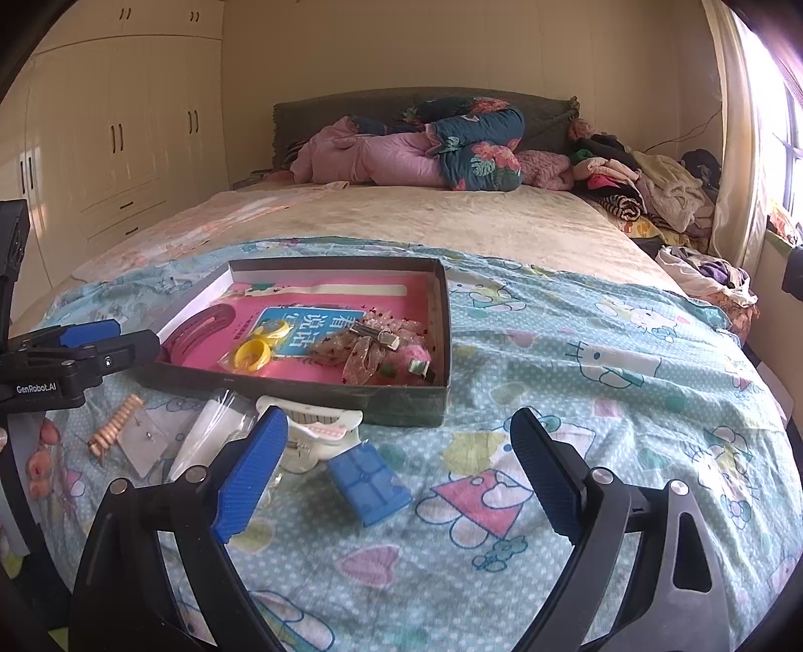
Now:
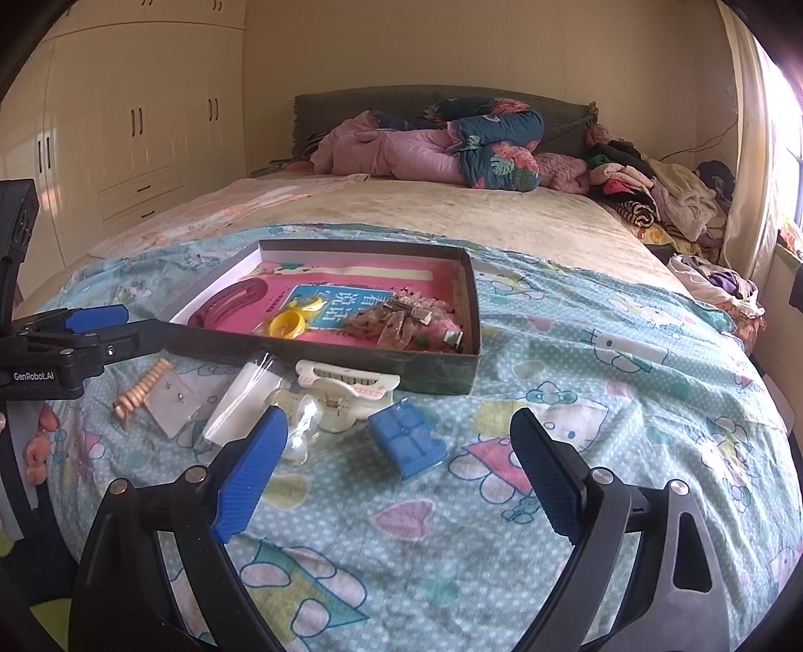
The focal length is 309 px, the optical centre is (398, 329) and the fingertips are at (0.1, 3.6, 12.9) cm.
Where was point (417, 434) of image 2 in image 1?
[377, 481]
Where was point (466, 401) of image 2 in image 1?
[437, 436]
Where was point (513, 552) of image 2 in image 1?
[485, 599]
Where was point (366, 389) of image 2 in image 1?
[326, 429]
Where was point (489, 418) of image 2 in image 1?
[460, 453]
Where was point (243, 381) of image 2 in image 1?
[205, 420]
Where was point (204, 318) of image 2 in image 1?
[170, 351]
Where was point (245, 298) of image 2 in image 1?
[213, 325]
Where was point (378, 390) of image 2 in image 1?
[338, 429]
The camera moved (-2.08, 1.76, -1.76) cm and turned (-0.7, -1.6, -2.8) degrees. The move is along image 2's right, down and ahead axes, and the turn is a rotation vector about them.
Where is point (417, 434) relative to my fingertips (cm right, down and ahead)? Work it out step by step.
Same point in image 1: (377, 481)
Lens distortion: too large to triangulate
Depth by eye ≈ 16.5 cm
Right of the camera ≈ 1.0 cm
Down from the camera ≈ 5.9 cm
Offset = (right, down, depth) − fingertips = (1.0, 5.9, 16.5) − (0.1, 3.6, 12.9) = (0.9, 2.3, 3.6) cm
Between the fingers? no
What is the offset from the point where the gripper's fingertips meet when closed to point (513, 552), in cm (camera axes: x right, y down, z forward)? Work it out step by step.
Same point in image 1: (485, 599)
Lens distortion: too large to triangulate
Depth by eye ≈ 12.3 cm
Right of the camera ≈ 6.1 cm
Down from the camera ≈ 11.8 cm
Offset = (right, down, depth) − fingertips = (6.1, 11.8, 12.3) − (0.1, 3.6, 12.9) = (6.0, 8.2, -0.6) cm
Between the fingers? no
